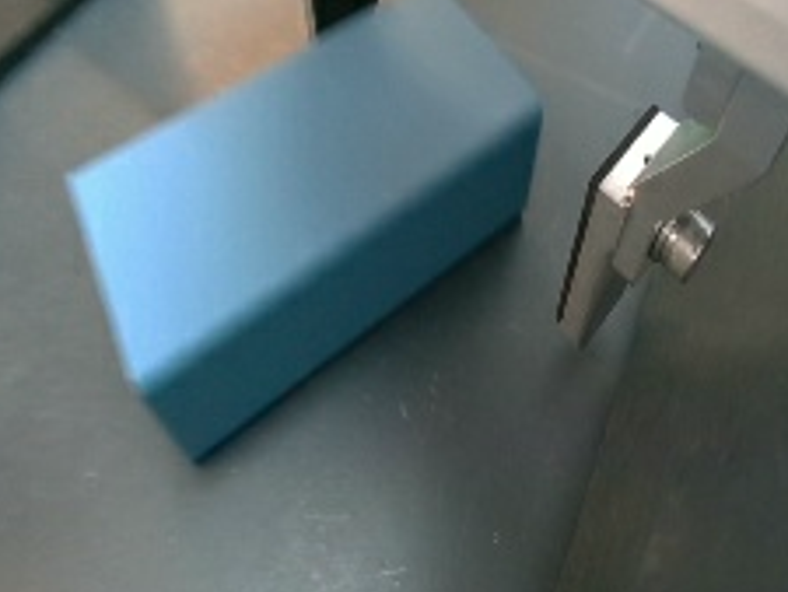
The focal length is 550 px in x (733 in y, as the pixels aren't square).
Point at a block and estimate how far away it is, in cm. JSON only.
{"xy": [243, 239], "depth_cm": 11.4}
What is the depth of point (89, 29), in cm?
19.2
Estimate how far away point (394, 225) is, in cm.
12.0
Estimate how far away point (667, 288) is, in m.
0.132
